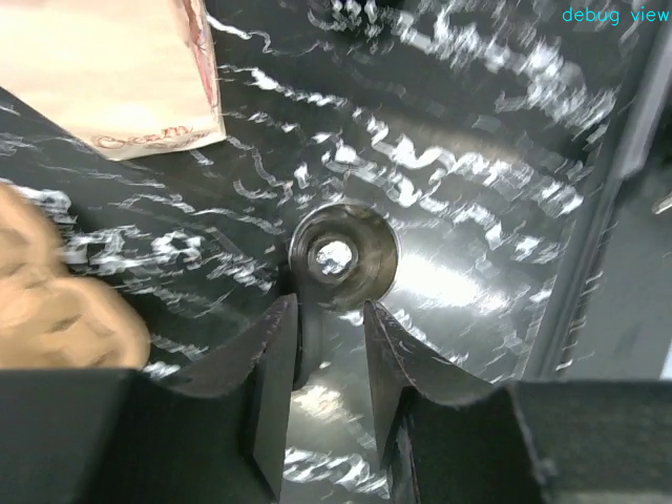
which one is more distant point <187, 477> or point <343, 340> Point <343, 340>.
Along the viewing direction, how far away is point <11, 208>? 322 mm.
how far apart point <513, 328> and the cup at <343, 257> 195 mm.
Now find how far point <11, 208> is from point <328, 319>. 285 mm.
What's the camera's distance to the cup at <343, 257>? 414 mm.
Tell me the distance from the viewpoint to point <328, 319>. 412 mm.
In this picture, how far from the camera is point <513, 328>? 431 mm.
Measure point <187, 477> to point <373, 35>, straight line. 458 mm.
